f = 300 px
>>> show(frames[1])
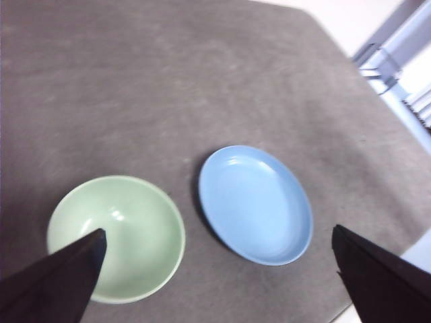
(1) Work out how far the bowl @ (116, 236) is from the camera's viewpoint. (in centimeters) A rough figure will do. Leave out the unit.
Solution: 36
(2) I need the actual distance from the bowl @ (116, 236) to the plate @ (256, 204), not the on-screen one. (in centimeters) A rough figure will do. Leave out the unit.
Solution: 22
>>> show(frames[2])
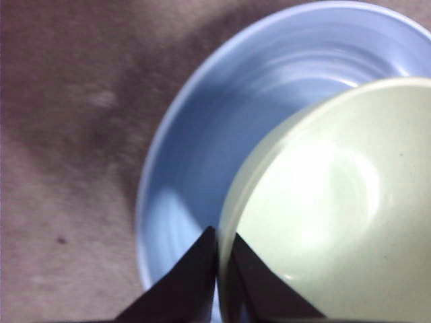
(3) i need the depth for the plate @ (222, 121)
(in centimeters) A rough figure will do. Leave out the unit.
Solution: 15
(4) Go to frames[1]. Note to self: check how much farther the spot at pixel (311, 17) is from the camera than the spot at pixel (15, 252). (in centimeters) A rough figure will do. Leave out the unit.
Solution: 75
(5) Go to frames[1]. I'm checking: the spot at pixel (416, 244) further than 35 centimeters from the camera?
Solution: Yes
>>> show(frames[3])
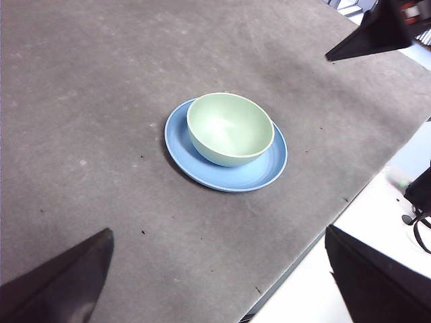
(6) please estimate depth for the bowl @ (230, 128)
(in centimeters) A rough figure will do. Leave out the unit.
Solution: 52
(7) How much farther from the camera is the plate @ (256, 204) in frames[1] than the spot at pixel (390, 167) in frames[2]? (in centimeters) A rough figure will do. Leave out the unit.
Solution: 33
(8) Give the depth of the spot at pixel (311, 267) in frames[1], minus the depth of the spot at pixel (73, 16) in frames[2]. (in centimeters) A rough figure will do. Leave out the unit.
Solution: 35
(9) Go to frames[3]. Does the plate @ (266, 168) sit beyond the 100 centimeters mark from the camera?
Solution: No
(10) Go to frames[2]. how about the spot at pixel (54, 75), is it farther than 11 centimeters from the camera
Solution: Yes
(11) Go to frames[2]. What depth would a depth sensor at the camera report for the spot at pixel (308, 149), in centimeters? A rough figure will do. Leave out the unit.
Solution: 16
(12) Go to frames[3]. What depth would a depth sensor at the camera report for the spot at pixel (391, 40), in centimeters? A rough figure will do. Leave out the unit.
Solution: 33
